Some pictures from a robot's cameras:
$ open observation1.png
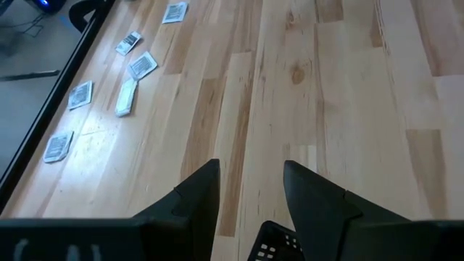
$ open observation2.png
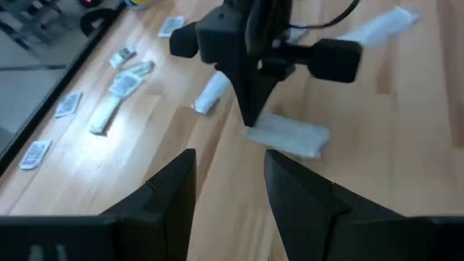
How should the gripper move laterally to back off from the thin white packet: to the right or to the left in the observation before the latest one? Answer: Right
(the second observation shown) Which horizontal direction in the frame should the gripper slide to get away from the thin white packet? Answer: Left
